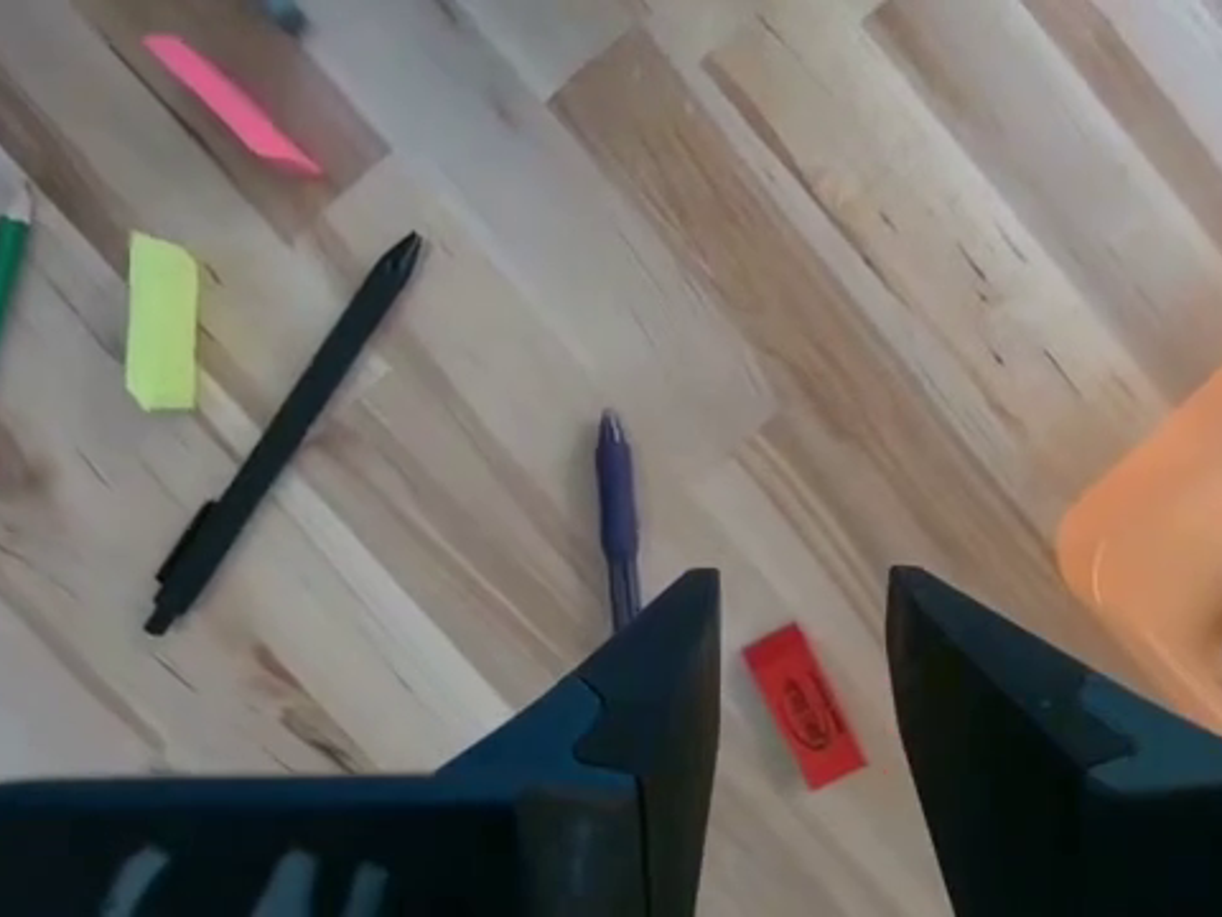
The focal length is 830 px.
In the real scene, the pink eraser near (232, 105) and the black pen near (291, 434) are separated by 9.4 cm, point to point.
The red eraser near (803, 706) sits 25.9 cm from the camera.
In this image, the depth of the black pen near (291, 434) is roughly 24.9 cm.
In real life, the yellow eraser near (164, 317) is about 5.0 cm long.
